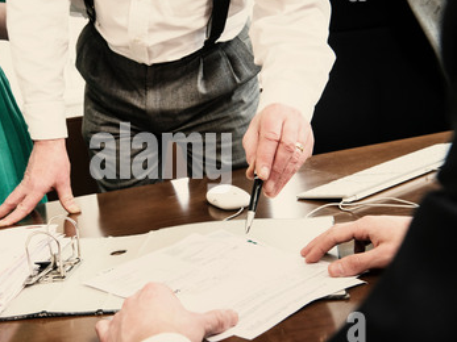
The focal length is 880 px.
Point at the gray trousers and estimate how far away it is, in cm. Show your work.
Pixel: (166, 112)
Edge pixels: (83, 120), (257, 103)
Size in the image = sqrt((257 - 83)**2 + (120 - 103)**2) = 175 px
True size ~ 35.9 cm
Depth = focal length * true size / size in the image = 880 * 35.9 / 175 = 180.5 cm
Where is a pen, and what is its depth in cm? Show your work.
Pixel: (253, 201)
Edge pixels: (246, 233), (258, 178)
Size in the image = sqrt((258 - 246)**2 + (233 - 178)**2) = 56 px
True size ~ 8.8 cm
Depth = focal length * true size / size in the image = 880 * 8.8 / 56 = 138.3 cm
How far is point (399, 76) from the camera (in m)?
2.420
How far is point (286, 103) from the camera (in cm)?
140.9
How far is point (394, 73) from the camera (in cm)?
241.8
